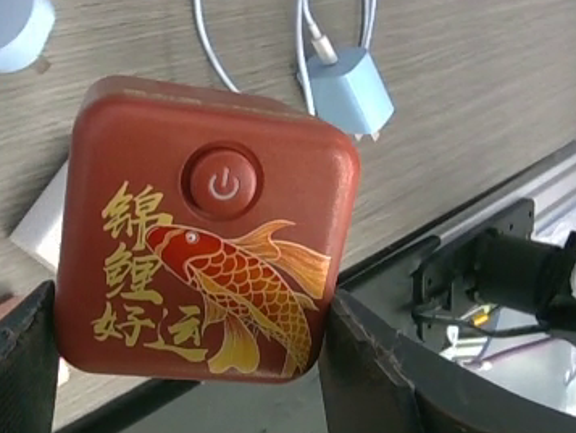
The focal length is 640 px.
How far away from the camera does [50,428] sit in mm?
111

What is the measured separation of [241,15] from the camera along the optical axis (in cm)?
33.6

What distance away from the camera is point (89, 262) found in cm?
11.6

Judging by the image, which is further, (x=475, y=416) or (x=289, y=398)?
(x=289, y=398)

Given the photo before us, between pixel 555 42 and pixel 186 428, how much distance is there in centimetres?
51.0

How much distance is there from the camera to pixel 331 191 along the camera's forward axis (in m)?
0.126

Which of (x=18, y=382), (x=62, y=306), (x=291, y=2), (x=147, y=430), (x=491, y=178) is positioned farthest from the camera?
(x=491, y=178)

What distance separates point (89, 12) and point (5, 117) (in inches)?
2.38

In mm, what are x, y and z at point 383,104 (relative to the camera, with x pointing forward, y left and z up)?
(369, -53, 64)

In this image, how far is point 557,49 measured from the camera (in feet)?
2.117

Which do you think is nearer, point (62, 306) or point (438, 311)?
point (62, 306)

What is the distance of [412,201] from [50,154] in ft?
1.001

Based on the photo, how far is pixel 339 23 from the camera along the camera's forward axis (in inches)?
15.65

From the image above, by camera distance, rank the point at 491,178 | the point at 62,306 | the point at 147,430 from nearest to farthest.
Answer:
1. the point at 62,306
2. the point at 147,430
3. the point at 491,178

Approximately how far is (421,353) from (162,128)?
5.9cm

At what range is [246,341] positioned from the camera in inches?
5.03

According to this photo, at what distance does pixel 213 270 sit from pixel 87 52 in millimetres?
188

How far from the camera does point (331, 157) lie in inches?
4.89

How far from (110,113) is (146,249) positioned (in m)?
0.026

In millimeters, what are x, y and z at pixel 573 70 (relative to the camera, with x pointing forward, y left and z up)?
(685, -291, 150)

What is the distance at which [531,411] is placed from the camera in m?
0.077

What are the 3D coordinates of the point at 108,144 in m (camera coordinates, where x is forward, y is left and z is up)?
(0.112, 0.033, 0.013)

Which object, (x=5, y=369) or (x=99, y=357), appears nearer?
(x=5, y=369)
